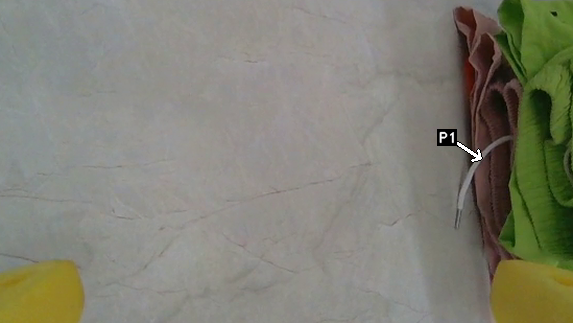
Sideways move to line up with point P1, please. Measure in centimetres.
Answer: 19.9 centimeters to the right
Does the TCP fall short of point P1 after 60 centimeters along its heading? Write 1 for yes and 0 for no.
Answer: 0
